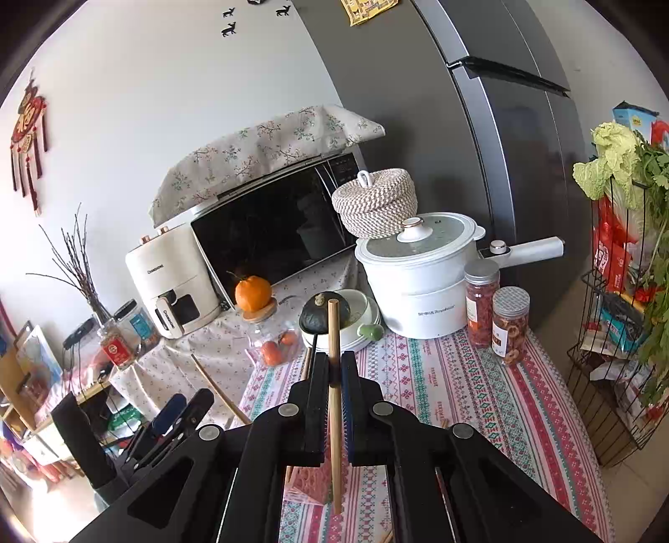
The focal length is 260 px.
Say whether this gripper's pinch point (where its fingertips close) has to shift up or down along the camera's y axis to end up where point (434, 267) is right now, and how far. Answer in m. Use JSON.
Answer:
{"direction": "up", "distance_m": 0.076}

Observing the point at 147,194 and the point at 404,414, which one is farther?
the point at 147,194

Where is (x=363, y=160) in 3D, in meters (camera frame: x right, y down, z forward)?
(0.102, -0.508, 0.883)

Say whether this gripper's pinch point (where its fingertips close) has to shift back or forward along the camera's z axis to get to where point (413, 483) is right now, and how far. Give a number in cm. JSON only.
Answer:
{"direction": "back", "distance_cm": 8.2}

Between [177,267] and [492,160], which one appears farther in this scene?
[177,267]

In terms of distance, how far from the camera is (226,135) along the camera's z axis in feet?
1.542

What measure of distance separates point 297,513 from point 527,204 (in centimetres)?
74.7

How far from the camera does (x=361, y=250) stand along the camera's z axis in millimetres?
475

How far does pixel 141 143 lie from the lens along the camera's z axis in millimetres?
614

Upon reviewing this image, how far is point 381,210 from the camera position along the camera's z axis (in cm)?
43.6

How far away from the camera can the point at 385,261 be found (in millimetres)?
398

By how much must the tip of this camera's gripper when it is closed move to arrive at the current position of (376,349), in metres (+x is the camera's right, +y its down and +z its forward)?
(0.079, 0.073, 0.363)

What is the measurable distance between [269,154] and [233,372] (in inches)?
24.33

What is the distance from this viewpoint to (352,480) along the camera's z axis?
0.921 ft

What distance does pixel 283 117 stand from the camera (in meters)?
0.493

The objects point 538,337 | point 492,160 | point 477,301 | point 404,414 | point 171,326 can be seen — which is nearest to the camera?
point 404,414

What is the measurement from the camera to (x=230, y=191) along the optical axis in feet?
1.745

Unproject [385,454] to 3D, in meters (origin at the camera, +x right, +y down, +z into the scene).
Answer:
(0.015, 0.048, 0.065)

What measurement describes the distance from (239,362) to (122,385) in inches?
17.04

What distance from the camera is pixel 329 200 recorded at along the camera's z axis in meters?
0.628

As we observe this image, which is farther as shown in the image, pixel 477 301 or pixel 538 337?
pixel 538 337

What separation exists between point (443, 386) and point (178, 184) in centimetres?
64.6

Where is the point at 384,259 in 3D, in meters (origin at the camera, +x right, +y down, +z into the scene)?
(0.078, -0.056, 0.407)

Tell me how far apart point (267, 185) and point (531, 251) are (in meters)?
0.590

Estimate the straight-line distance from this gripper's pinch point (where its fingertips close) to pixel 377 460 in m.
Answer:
0.066

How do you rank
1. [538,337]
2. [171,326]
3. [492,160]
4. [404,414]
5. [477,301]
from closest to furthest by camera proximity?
[404,414]
[477,301]
[492,160]
[171,326]
[538,337]

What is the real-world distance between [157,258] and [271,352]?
1.293ft
